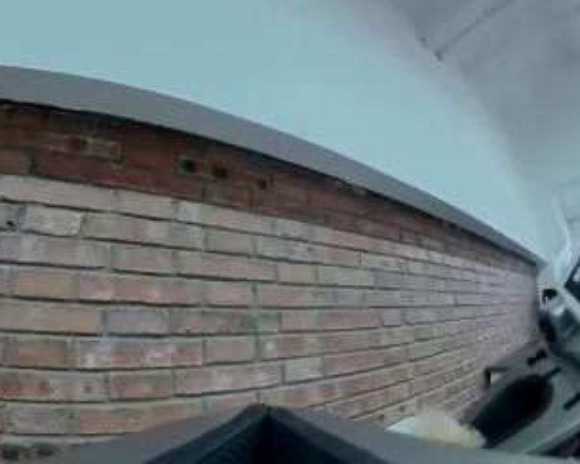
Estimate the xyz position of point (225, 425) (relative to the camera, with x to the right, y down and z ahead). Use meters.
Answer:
(-0.020, 0.063, 0.079)

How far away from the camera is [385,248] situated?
0.98 meters

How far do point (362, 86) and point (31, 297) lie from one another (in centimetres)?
112.8

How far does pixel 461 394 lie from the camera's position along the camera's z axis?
3.420 feet

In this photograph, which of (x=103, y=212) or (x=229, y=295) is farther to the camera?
(x=229, y=295)

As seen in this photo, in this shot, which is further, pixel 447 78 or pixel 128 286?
pixel 447 78

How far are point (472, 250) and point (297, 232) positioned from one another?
1202 millimetres

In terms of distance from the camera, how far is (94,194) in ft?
1.65

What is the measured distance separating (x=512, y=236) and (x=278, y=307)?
171.4 centimetres

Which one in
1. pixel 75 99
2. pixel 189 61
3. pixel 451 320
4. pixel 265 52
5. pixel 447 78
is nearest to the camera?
pixel 75 99

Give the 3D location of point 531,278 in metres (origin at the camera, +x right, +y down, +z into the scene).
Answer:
(2.269, 0.376, 2.273)

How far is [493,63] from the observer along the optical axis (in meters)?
2.33

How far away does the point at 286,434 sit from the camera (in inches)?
3.21

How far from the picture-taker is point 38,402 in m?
0.33

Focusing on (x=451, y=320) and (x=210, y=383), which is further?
(x=451, y=320)

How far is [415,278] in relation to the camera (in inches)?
40.85

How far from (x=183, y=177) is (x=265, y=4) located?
695 mm

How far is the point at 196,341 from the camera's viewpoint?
20.67 inches

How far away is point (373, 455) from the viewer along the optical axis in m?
0.06

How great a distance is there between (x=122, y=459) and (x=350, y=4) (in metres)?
1.80

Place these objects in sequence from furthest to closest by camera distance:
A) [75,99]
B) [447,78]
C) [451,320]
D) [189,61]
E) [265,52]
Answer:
[447,78]
[451,320]
[265,52]
[189,61]
[75,99]

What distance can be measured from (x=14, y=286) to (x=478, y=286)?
5.957 feet

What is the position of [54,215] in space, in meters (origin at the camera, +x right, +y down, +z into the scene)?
(-0.445, -0.042, 0.447)
